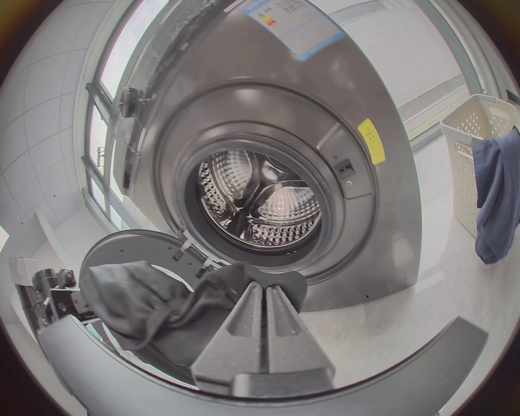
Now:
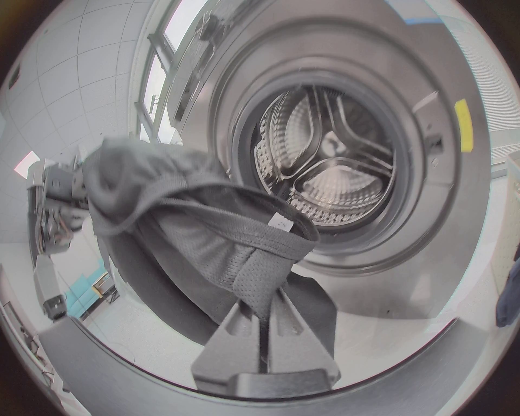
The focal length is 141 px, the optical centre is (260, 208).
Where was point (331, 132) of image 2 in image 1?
[267, 162]
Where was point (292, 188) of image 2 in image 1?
[249, 216]
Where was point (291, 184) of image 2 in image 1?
[246, 213]
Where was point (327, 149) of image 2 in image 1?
[268, 175]
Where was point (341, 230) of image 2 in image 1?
[297, 247]
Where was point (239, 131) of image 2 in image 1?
[182, 194]
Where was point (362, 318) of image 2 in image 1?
[349, 308]
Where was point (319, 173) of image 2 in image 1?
[267, 198]
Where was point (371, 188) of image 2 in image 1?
[317, 196]
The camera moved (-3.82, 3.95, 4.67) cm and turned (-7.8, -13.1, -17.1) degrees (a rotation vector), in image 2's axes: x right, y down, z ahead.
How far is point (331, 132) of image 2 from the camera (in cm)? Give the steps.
Match in image 1: (267, 162)
Lens distortion: too large to triangulate
Depth by eye ≈ 37.4 cm
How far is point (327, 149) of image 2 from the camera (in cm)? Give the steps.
Match in image 1: (268, 175)
Lens distortion: too large to triangulate
Depth by eye ≈ 41.4 cm
